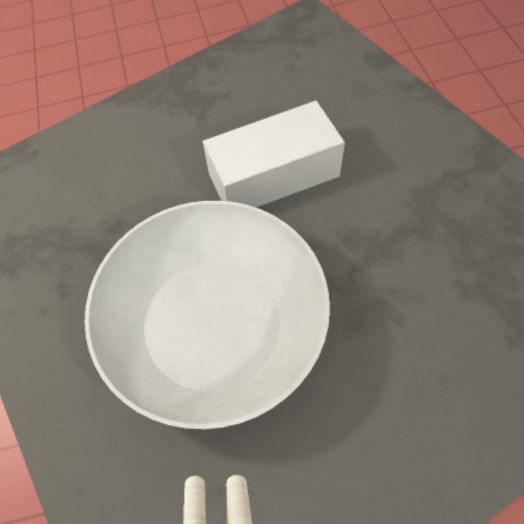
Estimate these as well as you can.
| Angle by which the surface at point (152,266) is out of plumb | 47° |
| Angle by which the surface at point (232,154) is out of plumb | 90° |
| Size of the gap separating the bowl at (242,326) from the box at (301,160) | 0.5 in |
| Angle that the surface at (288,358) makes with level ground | 44° |
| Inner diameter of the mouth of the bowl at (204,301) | 6.3 in |
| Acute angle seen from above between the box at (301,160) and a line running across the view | 23° |
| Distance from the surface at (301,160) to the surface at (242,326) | 5.3 in |
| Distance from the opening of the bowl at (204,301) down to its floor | 1.5 in |
